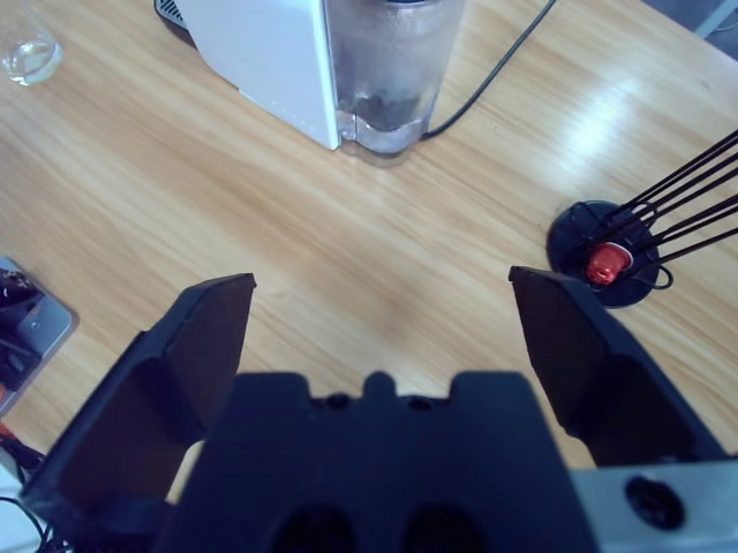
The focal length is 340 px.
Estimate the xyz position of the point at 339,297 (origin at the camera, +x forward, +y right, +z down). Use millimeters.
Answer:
(320, -37, 5)

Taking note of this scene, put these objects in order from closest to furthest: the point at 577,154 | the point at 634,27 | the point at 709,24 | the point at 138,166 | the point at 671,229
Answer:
the point at 671,229 < the point at 138,166 < the point at 577,154 < the point at 634,27 < the point at 709,24

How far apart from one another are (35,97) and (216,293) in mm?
468

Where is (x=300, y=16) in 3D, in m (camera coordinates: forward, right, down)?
(0.223, -0.051, -0.181)

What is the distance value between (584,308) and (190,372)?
0.094m

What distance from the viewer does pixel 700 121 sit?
0.384 meters

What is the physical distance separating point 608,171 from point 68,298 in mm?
548

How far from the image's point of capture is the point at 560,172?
1.184 ft

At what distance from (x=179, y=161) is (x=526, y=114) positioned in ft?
1.214

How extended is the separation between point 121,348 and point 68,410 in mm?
65

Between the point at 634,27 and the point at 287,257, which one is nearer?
the point at 287,257

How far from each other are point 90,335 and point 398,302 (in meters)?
0.277

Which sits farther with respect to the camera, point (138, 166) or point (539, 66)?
point (539, 66)

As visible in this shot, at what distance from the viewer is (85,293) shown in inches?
12.18

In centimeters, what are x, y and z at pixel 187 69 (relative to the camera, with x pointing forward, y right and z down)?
(36.8, -20.8, -24.3)

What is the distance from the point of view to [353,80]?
257 millimetres

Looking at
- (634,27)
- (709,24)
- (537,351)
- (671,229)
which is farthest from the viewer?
(709,24)

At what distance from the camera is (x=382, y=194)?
0.346 metres

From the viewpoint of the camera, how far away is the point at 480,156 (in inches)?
14.24

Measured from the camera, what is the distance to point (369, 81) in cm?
25.2

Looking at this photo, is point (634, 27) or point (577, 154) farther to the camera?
point (634, 27)

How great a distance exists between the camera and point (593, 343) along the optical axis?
0.076 m

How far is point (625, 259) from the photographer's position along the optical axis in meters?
0.296
